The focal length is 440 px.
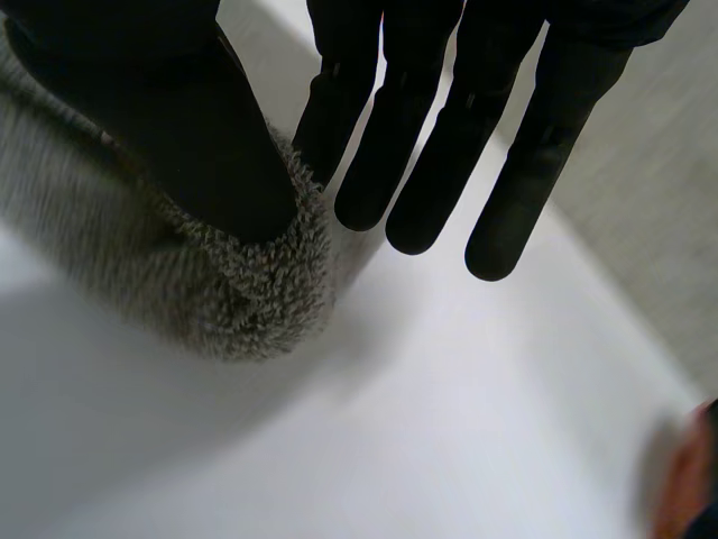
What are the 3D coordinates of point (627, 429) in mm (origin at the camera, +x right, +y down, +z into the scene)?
(204, 122, 327)

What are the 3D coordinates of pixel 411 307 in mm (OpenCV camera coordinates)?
(29, 21, 231)

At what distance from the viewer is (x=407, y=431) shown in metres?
0.180

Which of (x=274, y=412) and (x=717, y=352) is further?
(x=717, y=352)

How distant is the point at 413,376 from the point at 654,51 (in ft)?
1.815

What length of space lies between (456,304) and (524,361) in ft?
0.206

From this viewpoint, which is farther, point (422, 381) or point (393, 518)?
point (422, 381)

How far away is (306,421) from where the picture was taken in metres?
0.153

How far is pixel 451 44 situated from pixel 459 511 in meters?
0.650

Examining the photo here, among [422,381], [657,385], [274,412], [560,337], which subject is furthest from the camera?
[657,385]

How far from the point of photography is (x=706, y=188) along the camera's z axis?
52.2 centimetres

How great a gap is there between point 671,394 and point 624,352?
3.52 inches

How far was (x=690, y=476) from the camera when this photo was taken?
304mm

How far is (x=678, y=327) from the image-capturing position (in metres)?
0.566

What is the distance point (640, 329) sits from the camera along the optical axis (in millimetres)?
550

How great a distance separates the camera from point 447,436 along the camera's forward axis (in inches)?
7.63

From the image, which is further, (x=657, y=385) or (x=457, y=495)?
(x=657, y=385)

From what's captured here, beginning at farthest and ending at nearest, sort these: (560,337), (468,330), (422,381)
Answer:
(560,337)
(468,330)
(422,381)

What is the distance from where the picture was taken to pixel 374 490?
0.505 ft

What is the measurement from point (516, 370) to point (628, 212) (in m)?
0.420

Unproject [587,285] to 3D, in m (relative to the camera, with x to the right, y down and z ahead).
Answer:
(0.262, 0.022, 0.496)

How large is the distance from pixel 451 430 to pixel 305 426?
7.8 centimetres

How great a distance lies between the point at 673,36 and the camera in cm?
51.1
